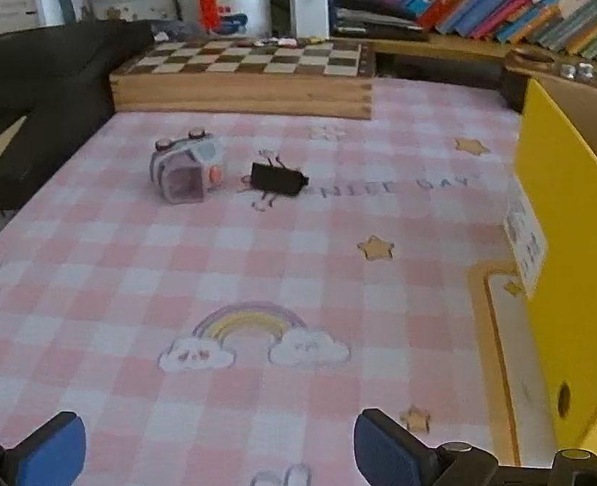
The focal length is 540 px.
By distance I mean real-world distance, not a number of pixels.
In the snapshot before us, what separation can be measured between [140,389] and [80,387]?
0.04 meters

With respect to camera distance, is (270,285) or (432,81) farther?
(432,81)

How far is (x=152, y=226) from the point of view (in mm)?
398

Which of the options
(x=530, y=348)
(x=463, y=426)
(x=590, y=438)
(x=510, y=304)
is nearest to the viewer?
(x=590, y=438)

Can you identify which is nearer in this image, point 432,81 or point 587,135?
point 587,135

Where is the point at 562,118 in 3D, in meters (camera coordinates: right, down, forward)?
(0.151, -0.072, 0.279)

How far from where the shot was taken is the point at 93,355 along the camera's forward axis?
29.1cm

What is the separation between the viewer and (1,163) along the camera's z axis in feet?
1.56

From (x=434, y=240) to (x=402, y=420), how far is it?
0.16 metres

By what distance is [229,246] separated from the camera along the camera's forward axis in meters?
0.38

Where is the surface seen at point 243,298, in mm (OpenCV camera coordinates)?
(-33, 34, 331)

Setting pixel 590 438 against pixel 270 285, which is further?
pixel 270 285

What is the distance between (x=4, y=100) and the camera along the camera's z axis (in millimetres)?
564

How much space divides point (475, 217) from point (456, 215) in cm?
1.6

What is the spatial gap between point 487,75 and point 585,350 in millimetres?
519

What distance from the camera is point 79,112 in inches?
20.94

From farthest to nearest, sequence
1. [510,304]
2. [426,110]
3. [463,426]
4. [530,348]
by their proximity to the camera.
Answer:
[426,110] → [510,304] → [530,348] → [463,426]

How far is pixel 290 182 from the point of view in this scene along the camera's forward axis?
425 mm

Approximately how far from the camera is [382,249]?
0.37 m

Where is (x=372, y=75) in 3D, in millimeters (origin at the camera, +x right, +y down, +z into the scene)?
(77, -168, 531)

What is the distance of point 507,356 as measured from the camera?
11.53 inches

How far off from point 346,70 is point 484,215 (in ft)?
0.74

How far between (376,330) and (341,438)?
3.05 inches
